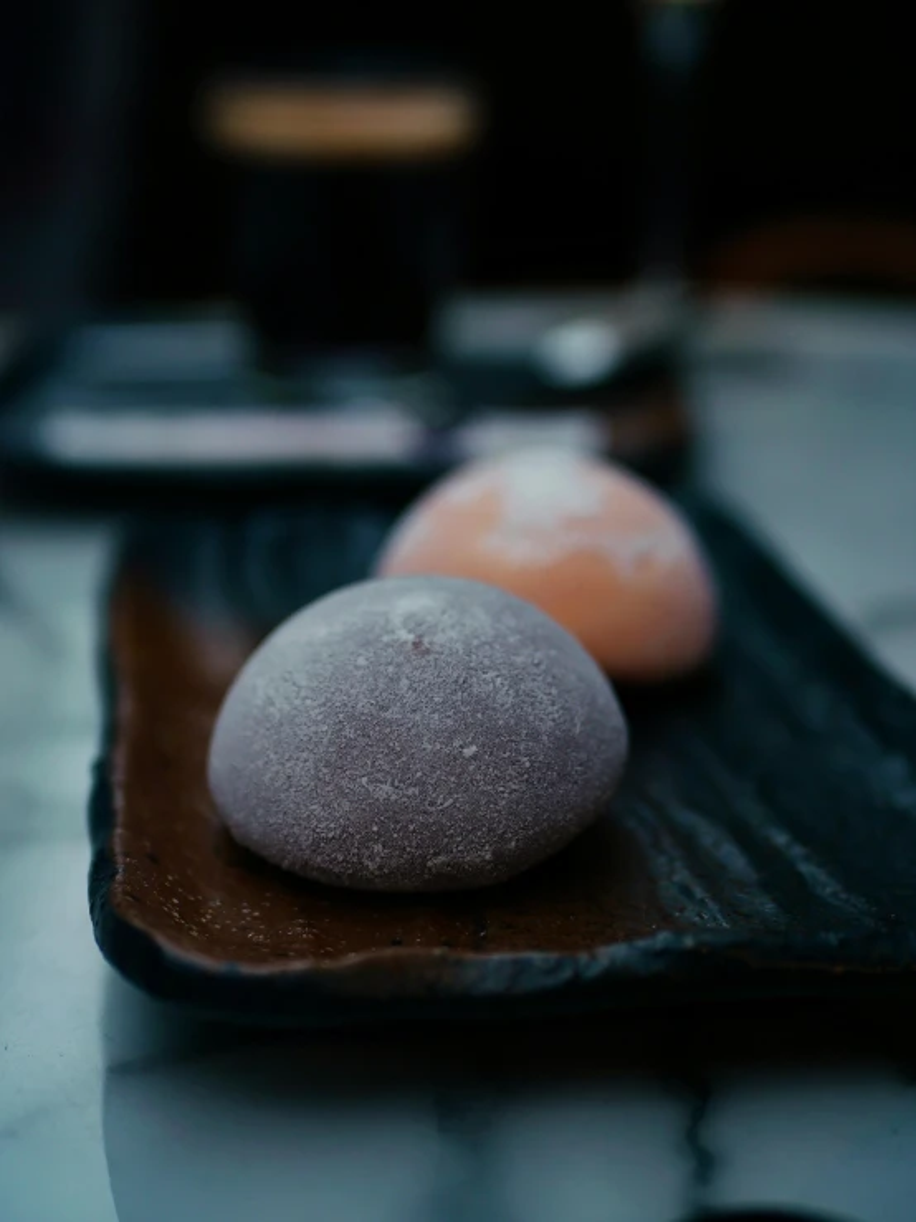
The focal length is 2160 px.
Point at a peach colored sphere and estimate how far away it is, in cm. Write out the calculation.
Position in the image: (571, 556)
Edge pixels: (425, 493), (713, 615)
Span in pixels = √((713 - 425)² + (615 - 493)²) = 313 px
Physical span ≈ 5.1 cm
Depth = focal length × physical span / span in pixels = 2160 × 5.1 / 313 = 35.2 cm
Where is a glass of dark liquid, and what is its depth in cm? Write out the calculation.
Position in the image: (343, 210)
Edge pixels: (339, 356), (346, 75)
Span in pixels = √((346 - 339)² + (356 - 75)²) = 281 px
Physical span ≈ 6.2 cm
Depth = focal length × physical span / span in pixels = 2160 × 6.2 / 281 = 47.7 cm
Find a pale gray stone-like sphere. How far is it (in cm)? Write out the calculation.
Position in the image: (417, 739)
Edge pixels: (212, 756), (622, 720)
Span in pixels = √((622 - 212)² + (756 - 720)²) = 412 px
Physical span ≈ 5.5 cm
Depth = focal length × physical span / span in pixels = 2160 × 5.5 / 412 = 28.8 cm
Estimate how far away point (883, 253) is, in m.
0.614
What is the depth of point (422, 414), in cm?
45.1
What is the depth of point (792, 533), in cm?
44.9
